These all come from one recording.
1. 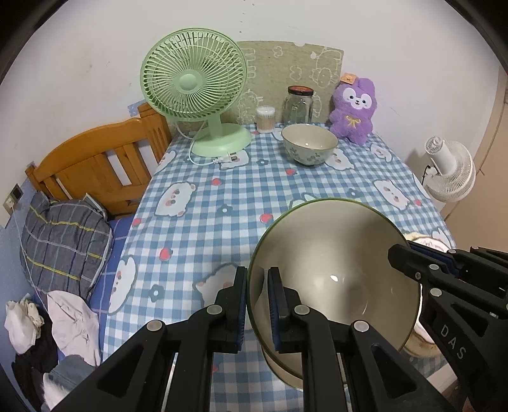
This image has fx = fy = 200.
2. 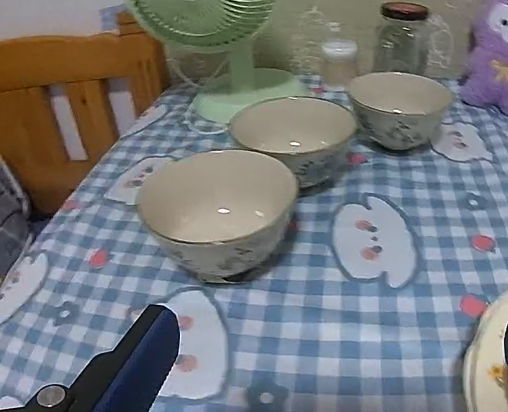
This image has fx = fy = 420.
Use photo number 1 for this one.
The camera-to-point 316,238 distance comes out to 14.1cm.
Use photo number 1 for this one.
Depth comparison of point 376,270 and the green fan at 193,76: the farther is the green fan at 193,76.
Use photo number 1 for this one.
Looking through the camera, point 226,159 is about 44.7cm away.
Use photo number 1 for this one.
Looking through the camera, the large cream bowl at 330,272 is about 14.5cm away.
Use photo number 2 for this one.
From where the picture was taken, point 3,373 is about 28.4cm away.
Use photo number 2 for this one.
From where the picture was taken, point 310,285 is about 33.2cm away.
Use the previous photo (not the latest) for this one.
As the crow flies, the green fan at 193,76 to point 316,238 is 33.8cm.
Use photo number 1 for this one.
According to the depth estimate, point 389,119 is 54.1cm from the camera.
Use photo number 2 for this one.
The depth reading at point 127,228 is 41.3cm.
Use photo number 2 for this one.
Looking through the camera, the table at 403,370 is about 25.7cm away.
